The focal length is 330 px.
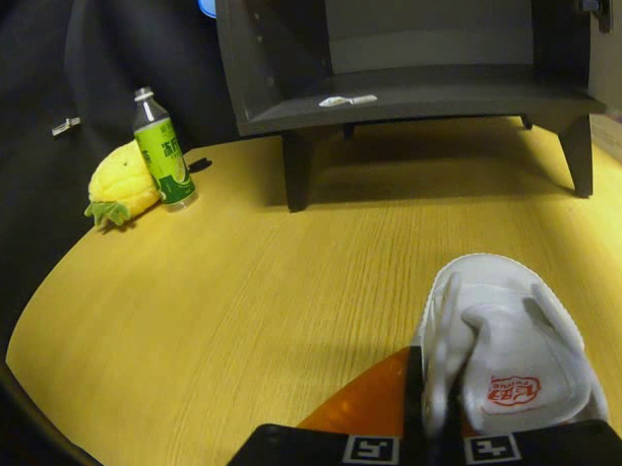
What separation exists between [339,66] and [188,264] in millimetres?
400

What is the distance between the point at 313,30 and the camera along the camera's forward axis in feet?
1.313

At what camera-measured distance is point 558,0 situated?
215 millimetres

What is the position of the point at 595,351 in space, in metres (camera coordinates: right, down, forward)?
(0.161, 0.091, 0.136)

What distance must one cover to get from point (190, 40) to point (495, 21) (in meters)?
0.624

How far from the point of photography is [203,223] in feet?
1.395

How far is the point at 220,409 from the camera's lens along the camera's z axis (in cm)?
19.4

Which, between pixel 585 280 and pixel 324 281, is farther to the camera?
pixel 324 281

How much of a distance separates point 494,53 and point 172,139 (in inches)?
20.11

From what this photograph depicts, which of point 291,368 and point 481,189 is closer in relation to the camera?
point 291,368

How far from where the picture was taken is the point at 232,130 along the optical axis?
0.718 metres

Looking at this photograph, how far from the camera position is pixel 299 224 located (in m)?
0.360

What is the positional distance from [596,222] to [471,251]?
13.1cm

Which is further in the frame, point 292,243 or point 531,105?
point 292,243

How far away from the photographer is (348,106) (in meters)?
0.262

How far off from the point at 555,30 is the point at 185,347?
0.554 meters

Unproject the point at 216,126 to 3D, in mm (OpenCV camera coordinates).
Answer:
(-234, -265, 718)

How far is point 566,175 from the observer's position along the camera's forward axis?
301 millimetres

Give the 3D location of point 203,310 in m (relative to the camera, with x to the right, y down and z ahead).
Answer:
(-0.101, 0.077, 0.284)

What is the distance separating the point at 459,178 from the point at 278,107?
227 millimetres

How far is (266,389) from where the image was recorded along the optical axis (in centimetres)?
20.0
